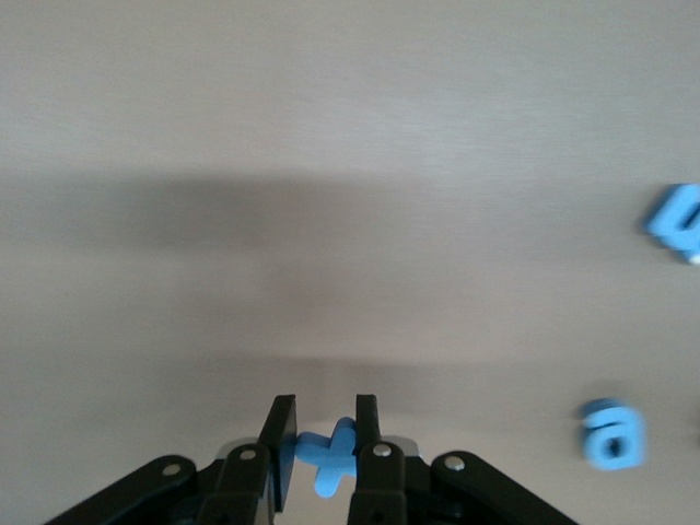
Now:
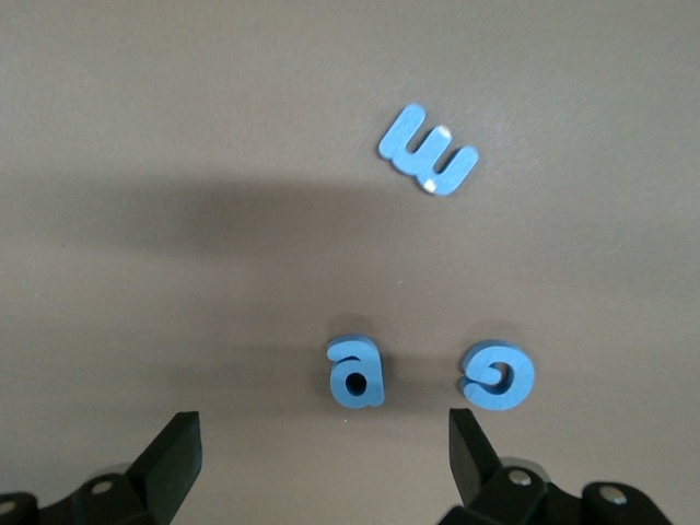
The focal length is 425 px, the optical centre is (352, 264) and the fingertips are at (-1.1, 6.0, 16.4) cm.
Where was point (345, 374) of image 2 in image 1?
[605, 438]
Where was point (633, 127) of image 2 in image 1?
out of view
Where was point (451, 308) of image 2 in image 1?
out of view
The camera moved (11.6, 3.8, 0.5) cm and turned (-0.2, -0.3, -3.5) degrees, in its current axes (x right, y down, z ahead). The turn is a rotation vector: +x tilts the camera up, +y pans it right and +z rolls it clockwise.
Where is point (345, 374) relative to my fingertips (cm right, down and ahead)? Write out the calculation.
In image 1: (605, 438)
Lens distortion: small
Corrected for the turn = (605, 438) rotated by (0.2, 0.3, 3.5) degrees = (597, 452)
Shift in x = 597 - 345 = 252 px
Pixels from centre = 597 - 352 = 245 px
Depth = (focal length * move right - pixels from centre * move ahead) / shift = (425 * 11.6 - 245 * 0.5) / 252 = (4930 - 122.5) / 252 = 4807.5 / 252 = 19.1 cm
Right of the camera = (x - centre x) * depth / focal length = (345 - 352) * 19.1 / 425 = -0.3 cm
Down from the camera = (y - centre y) * depth / focal length = (374 - 264) * 19.1 / 425 = 4.9 cm
From the fingertips = (right, down, depth) - fingertips = (-0.3, 4.9, 19.1) - (-1.1, 6.0, 16.4) = (0.8, -1.1, 2.7) cm
Is that point where the fingertips would close? no
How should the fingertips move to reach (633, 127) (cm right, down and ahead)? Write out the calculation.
In image 1: out of view, so can't triangulate
Depth ~ 17.4 cm
Right of the camera ~ 11.7 cm
Down from the camera ~ -5.7 cm
From the fingertips = (right, down, depth) - fingertips = (11.7, -5.7, 17.4) - (-1.1, 6.0, 16.4) = (12.8, -11.7, 1.0) cm
Is that point where the fingertips would close? no
